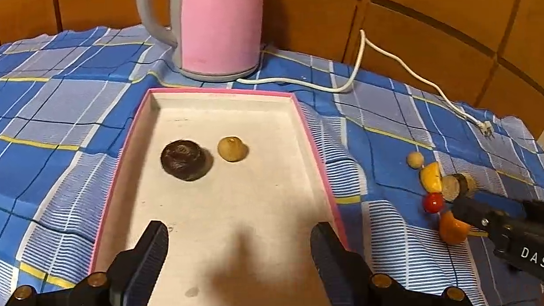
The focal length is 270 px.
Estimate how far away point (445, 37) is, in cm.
41.9
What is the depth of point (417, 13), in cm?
41.3
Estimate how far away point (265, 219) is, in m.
0.233
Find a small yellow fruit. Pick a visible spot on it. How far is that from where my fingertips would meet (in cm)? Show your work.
Where the fingertips would meet: at (237, 224), depth ≈ 13.1 cm
Small yellow fruit: at (231, 149), depth ≈ 27.0 cm
Forward = object depth - fingertip depth = 27.0 - 13.1 = 13.9 cm
Right of the fingertips ≈ -0.6 cm
Down from the fingertips ≈ -3.9 cm
Straight-line distance = sqrt(forward^2 + right^2 + down^2) = sqrt(13.9^2 + (-0.6)^2 + (-3.9)^2) = 14.4 cm
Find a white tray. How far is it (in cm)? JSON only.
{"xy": [239, 299], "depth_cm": 18.0}
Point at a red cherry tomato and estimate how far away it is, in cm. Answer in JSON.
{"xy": [433, 201], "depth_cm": 24.9}
